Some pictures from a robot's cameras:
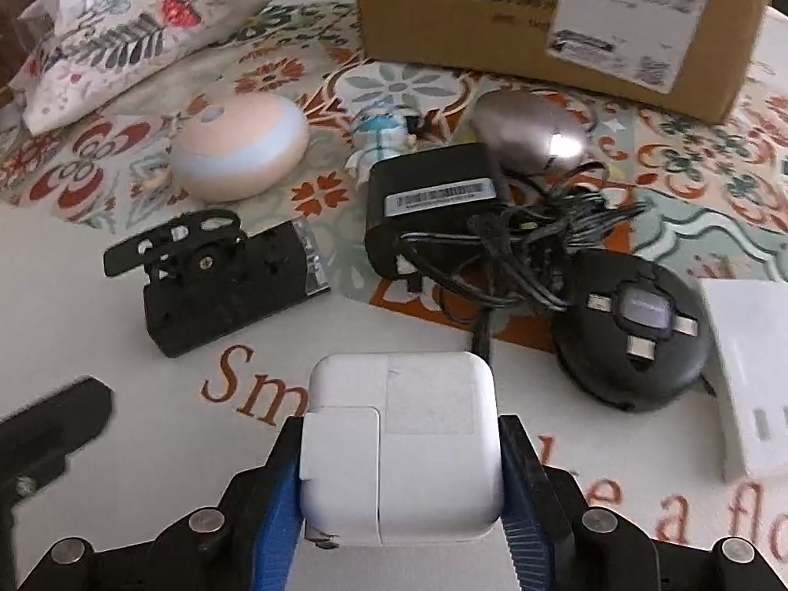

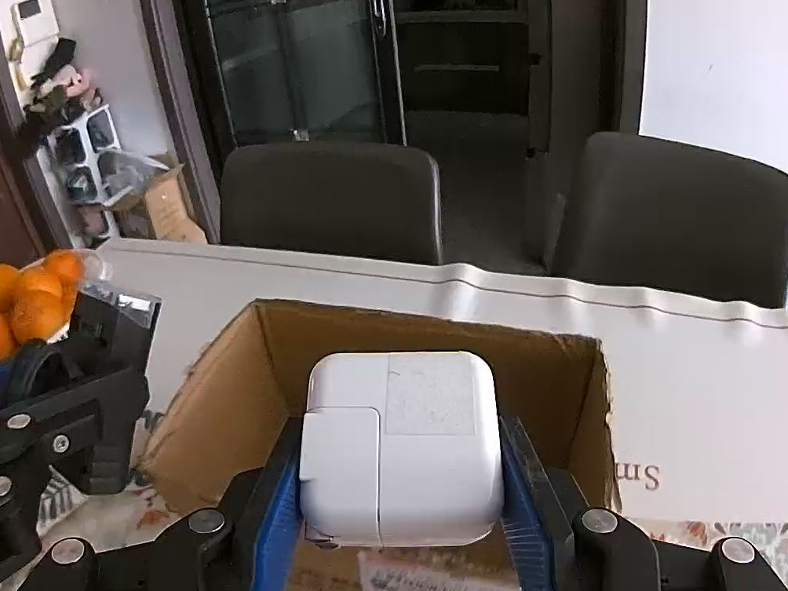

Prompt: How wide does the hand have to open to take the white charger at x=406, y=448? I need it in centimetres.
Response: About 4.3 cm across.

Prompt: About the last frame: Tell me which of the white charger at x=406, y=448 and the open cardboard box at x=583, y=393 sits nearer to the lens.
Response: The white charger is closest.

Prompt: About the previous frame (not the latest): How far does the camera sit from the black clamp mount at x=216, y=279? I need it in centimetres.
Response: Roughly 15.8 cm.

